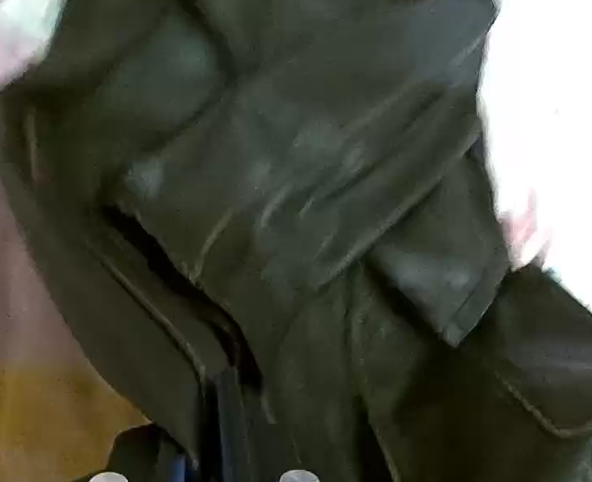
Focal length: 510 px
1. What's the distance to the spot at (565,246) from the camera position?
68.6 cm.
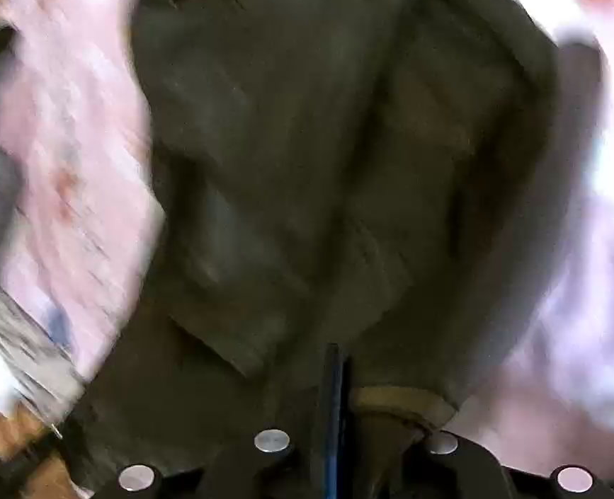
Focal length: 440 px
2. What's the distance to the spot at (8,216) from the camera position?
82.6 cm.
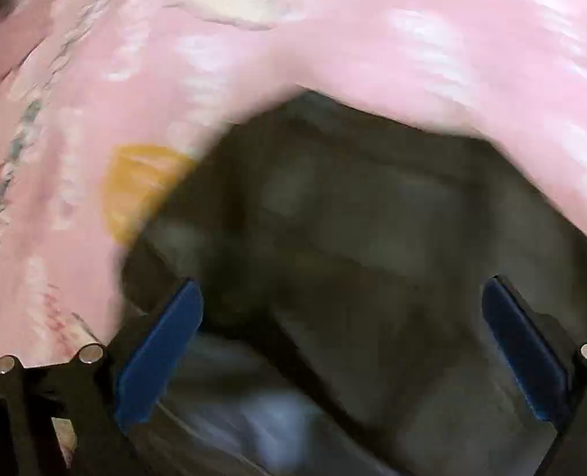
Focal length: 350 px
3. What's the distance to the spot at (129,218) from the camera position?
31.6 cm.
